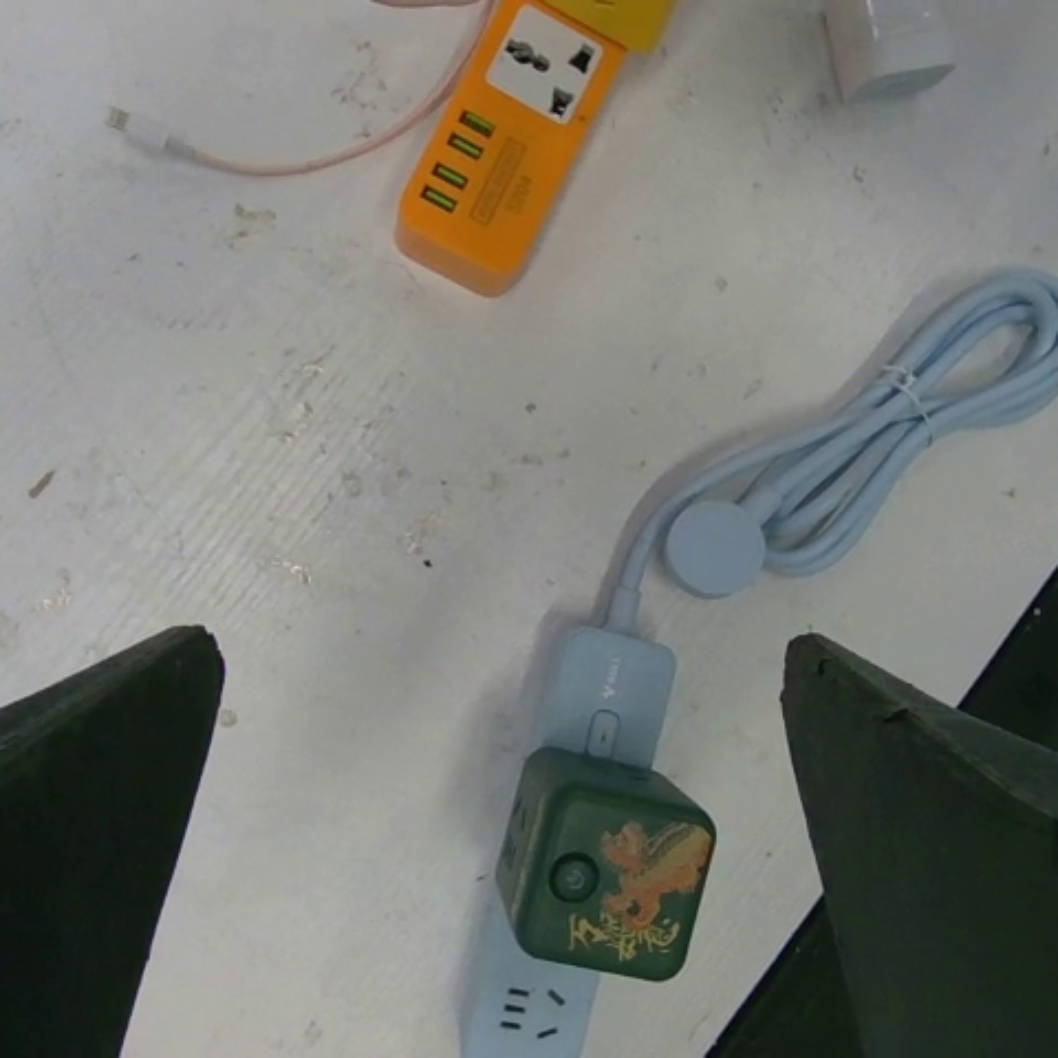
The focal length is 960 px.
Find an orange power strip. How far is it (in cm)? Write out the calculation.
Location: (486, 181)
Edges: (444, 114), (567, 176)
Size in pixels = √((567 − 444)² + (176 − 114)²) = 138 px
True size ≈ 4.9 cm
Distance from the camera = focal length × true size ÷ size in pixels = 960 × 4.9 ÷ 138 = 34.1 cm
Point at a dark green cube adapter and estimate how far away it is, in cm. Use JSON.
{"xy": [602, 860], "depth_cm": 29.5}
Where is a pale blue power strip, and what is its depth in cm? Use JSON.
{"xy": [779, 508], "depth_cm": 36.9}
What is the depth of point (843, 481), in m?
0.373
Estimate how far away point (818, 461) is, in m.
0.368
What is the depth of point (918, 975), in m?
0.097
